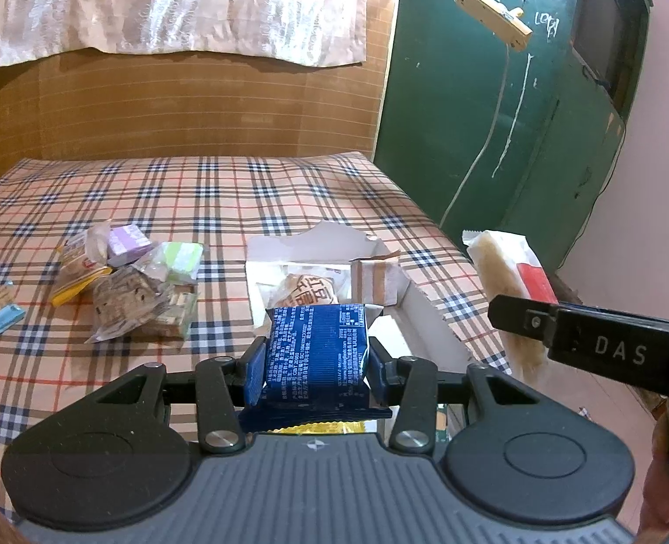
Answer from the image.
Is the point at (479, 135) less than 1500 mm away from where the picture was taken? Reply YES or NO.
YES
How far is the white box located at (425, 321) to the blue packet located at (316, 347)?
223 mm
What's the camera depth reading for the worktop located at (259, 194)?
511 mm
Report the point-to-point distance between the worktop located at (259, 194) and the point at (176, 68).
457 mm
How far from the round bun located at (303, 291) is the point at (424, 172)?
729 mm
